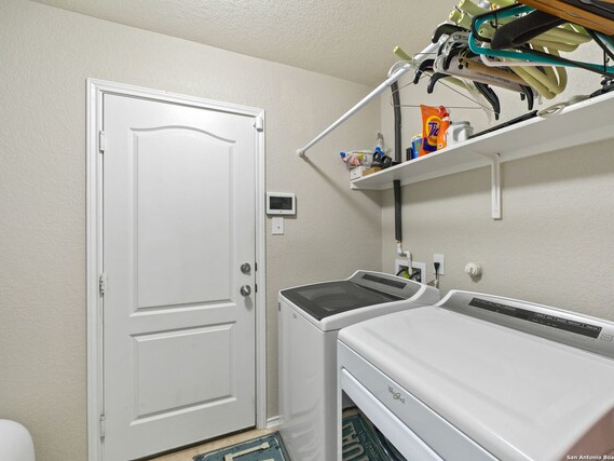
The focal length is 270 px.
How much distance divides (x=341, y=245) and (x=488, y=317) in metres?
1.20

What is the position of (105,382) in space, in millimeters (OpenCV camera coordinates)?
(-1148, 867, 1555)

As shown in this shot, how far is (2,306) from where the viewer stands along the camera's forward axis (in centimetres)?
141

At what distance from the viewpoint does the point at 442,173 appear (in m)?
1.64

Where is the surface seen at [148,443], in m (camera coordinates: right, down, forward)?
(-0.95, 1.28, 1.63)

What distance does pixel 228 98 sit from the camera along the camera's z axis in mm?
1853

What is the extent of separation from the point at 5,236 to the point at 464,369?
6.94 ft

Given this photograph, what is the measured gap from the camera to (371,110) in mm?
2269

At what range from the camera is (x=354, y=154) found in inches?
80.0

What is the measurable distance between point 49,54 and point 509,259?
8.67 feet

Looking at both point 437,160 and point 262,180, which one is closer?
point 437,160

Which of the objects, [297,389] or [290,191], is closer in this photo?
[297,389]

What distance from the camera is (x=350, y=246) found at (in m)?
2.16

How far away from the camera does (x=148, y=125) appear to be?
166 cm

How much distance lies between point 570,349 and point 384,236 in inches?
59.6

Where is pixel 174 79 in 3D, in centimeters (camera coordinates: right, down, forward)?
(-85, -97, 173)

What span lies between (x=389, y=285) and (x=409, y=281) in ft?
0.48

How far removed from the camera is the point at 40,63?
1.47 metres

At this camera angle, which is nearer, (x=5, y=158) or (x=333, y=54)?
(x=5, y=158)

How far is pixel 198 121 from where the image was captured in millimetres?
1766

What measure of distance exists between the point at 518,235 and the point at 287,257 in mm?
1375
